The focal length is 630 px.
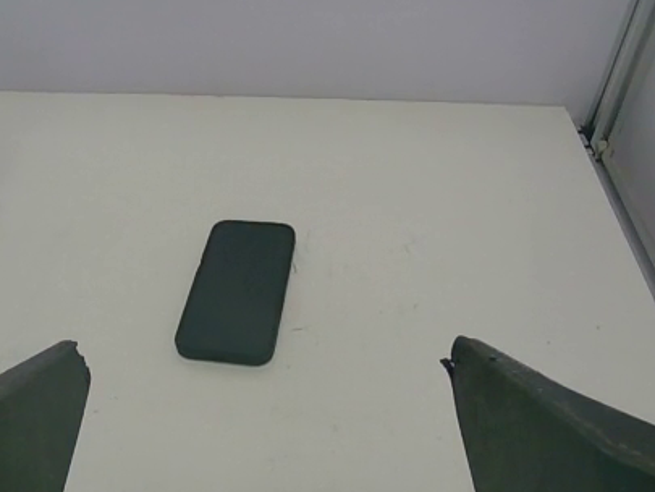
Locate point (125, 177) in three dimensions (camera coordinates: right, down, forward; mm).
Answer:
(-204, -69, 626)

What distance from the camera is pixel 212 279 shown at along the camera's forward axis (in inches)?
20.20

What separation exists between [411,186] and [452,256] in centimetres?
10.2

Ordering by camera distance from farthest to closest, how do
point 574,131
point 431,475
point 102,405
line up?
point 574,131
point 102,405
point 431,475

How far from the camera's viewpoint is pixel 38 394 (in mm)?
114

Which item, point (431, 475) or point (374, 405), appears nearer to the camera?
point (431, 475)

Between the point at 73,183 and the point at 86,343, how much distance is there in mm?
213

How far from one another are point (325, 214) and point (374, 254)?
68mm

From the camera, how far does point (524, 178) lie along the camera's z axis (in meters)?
0.643

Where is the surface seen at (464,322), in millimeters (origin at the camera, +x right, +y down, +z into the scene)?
(106, 60, 499)

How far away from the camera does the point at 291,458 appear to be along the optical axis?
40.4 centimetres

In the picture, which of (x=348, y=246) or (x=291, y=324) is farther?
(x=348, y=246)

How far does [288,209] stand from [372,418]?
0.765 feet

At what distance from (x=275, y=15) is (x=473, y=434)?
0.630 metres

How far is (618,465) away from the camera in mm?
79

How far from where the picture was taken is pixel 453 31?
2.297 feet

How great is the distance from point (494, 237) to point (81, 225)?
0.375 metres

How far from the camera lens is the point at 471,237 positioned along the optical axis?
1.888 feet

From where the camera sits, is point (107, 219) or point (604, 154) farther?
point (604, 154)

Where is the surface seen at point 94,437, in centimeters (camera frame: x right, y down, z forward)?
(-15.7, 12.9, 40.8)

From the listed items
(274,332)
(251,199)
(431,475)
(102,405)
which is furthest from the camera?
(251,199)

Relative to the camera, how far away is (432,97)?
2.470 feet

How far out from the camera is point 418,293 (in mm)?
520
